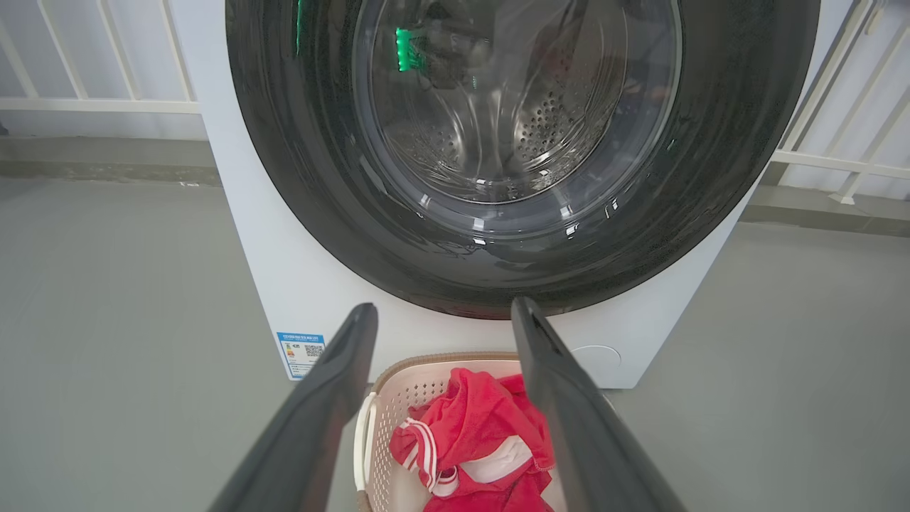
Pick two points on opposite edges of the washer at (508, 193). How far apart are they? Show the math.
Real size: about 50.8 cm
Opposite edges: (226, 193), (750, 193)
Apparent size = 750 - 226 = 524 px
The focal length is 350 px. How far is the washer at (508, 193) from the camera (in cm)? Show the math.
Depth = focal length * real size / apparent size = 350 * 50.8 / 524 = 33.9 cm
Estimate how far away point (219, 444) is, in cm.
45.0
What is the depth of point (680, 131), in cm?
31.0
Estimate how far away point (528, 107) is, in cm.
34.7
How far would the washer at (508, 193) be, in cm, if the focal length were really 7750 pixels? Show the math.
Depth = focal length * real size / apparent size = 7750 * 50.8 / 524 = 751.3 cm
